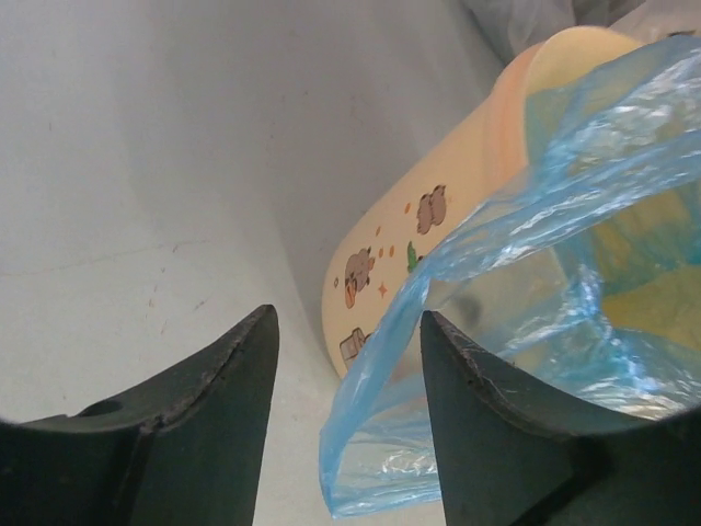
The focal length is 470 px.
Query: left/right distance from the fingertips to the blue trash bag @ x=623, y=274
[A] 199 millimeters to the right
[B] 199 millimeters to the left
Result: A
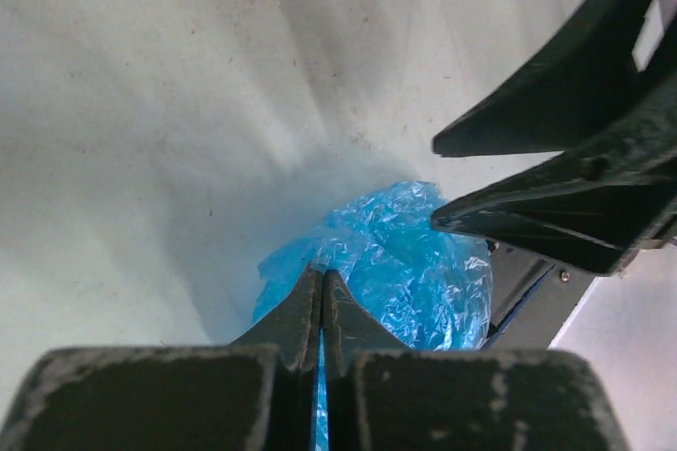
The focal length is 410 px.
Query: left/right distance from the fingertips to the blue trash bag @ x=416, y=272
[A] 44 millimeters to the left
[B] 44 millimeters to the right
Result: B
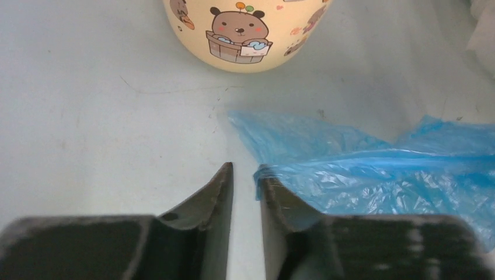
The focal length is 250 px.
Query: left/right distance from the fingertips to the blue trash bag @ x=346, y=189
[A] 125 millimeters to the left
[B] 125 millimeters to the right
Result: B
